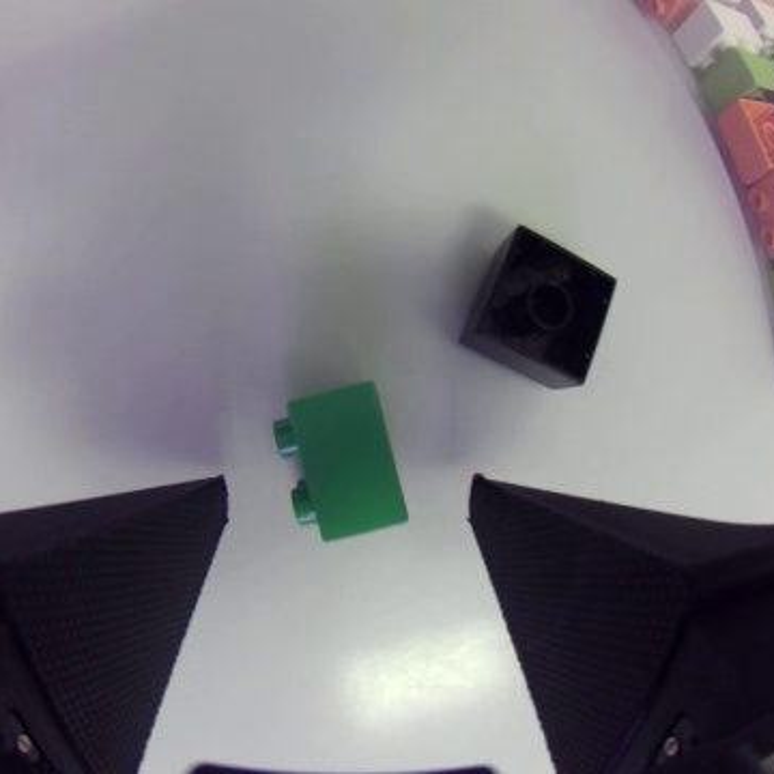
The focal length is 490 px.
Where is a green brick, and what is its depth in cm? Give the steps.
Position in the image: (347, 493)
Edges: (320, 393), (355, 533)
Apparent size = √((355 − 320)² + (533 − 393)²) = 144 px
Actual size ≈ 3.1 cm
Depth = focal length × actual size / apparent size = 490 × 3.1 / 144 = 10.5 cm
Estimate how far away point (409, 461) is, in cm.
13.2
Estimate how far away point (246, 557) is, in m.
0.127
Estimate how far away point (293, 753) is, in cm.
11.9
